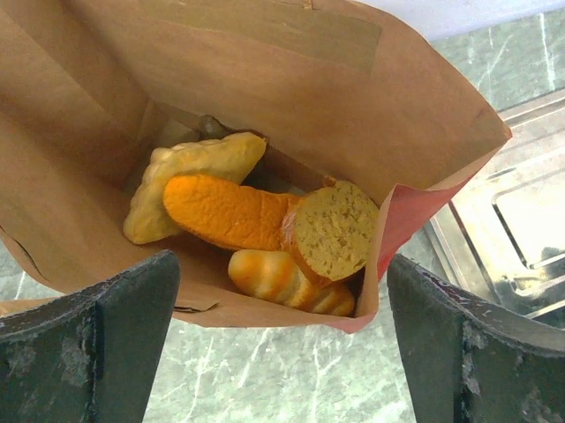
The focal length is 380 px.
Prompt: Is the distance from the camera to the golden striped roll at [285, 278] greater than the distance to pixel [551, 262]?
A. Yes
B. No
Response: B

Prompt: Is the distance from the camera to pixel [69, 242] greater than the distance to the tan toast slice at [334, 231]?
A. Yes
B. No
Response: B

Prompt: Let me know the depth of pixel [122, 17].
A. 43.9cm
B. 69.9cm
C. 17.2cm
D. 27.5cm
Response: D

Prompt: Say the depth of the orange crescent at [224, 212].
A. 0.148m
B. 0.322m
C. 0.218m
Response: B

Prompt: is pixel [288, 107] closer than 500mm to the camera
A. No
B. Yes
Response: B

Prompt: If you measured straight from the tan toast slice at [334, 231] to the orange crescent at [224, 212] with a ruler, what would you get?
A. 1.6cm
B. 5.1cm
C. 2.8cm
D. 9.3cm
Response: D

